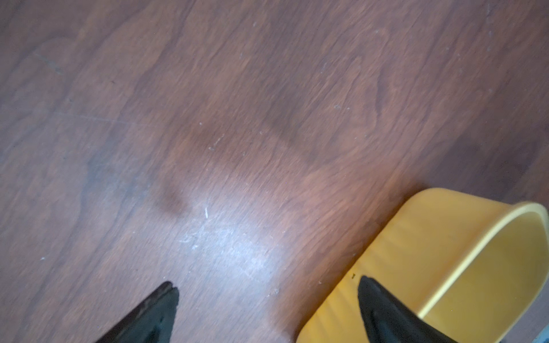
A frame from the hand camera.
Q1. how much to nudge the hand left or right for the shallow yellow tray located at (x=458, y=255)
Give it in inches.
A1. From here, 4.7in to the right.

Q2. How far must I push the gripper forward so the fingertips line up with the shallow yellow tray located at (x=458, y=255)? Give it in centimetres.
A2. Approx. 2.6cm.

